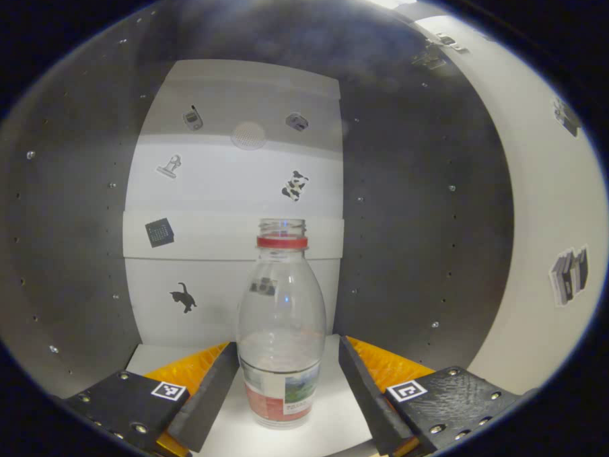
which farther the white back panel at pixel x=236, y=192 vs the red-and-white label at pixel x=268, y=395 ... The white back panel
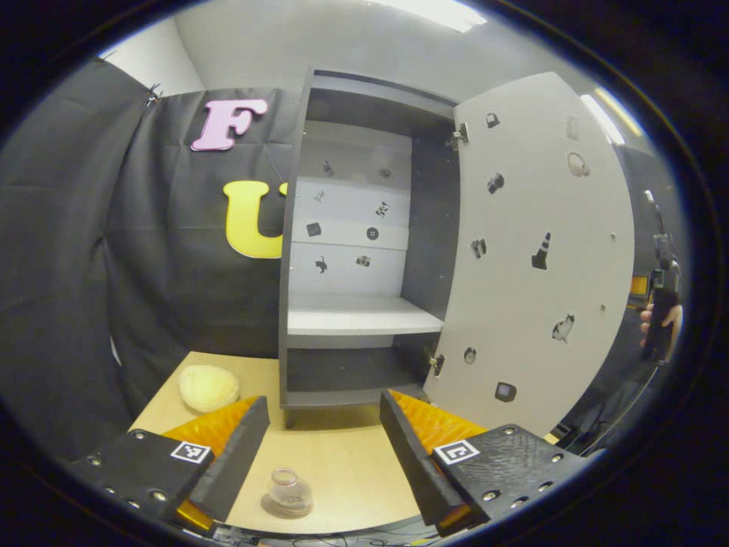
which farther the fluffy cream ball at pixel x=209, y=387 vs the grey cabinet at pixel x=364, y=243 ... The grey cabinet
